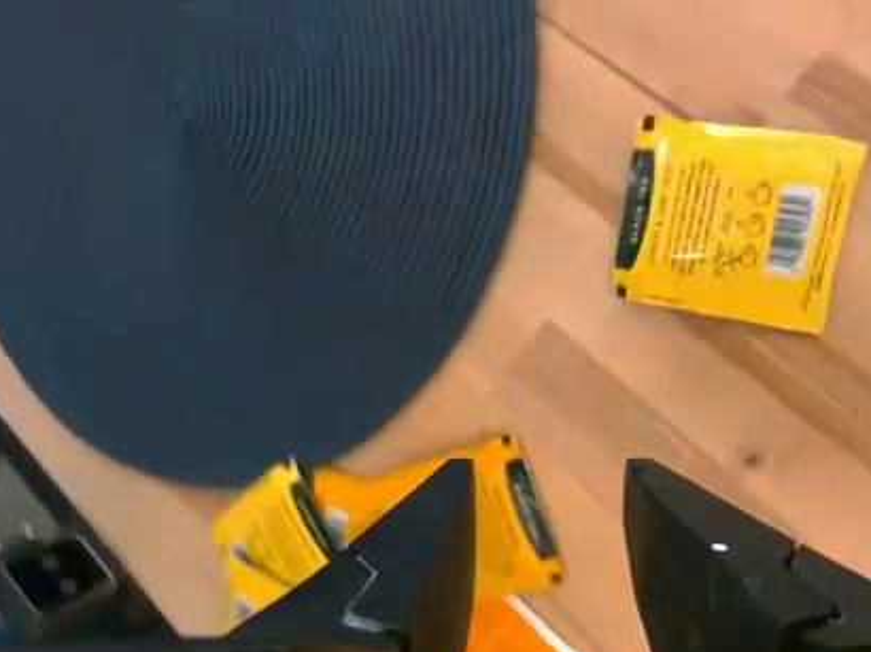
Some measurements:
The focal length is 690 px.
Operator: Tell me how to nudge the arm so it's aiming right at the black disc seen at <234, 162>. Round it. Write numbers in words.
Robot: fourteen centimetres left, four centimetres up
